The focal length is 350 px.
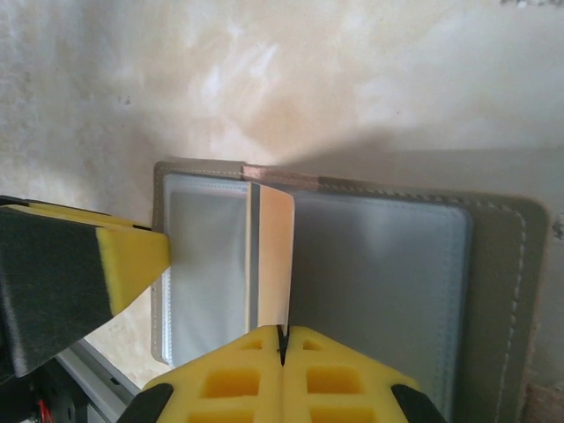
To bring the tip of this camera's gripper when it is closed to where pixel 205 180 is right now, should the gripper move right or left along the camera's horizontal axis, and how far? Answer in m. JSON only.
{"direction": "left", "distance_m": 0.033}

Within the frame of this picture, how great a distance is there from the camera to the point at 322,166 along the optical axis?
4.59 inches

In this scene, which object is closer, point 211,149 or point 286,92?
point 286,92

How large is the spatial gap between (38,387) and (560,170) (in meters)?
0.42

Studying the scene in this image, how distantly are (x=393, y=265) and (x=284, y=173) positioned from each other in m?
0.05

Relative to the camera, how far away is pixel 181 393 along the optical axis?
62 mm

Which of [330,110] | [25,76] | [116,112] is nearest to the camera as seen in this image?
[330,110]

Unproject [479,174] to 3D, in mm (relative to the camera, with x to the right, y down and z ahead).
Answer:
(51, -10, 88)

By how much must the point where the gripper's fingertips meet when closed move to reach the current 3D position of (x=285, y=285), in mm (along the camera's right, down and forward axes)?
(0, -10, 32)

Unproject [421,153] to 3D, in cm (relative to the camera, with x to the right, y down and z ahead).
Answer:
(3.9, -1.7, 9.6)

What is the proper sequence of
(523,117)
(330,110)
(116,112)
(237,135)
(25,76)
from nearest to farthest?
(523,117), (330,110), (237,135), (116,112), (25,76)

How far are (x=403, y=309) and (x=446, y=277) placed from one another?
1.6 cm

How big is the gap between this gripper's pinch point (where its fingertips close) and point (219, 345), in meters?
0.07

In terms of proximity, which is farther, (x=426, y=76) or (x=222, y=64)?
(x=222, y=64)

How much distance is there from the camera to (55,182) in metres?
0.27

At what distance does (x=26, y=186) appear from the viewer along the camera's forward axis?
31.2 cm

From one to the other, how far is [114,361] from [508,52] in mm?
271

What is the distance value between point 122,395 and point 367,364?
0.861 feet

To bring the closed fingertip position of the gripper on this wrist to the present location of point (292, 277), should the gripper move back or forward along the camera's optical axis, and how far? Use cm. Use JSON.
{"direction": "forward", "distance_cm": 3.3}

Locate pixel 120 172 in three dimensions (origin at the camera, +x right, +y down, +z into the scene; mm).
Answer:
(-95, -25, 203)

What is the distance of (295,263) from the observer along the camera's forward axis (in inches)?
4.92

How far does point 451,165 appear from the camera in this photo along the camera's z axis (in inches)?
3.62

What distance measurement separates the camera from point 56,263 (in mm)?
123

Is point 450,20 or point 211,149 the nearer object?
point 450,20

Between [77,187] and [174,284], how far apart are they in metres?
0.13

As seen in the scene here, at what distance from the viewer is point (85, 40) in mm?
212

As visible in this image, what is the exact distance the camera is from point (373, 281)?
106 mm
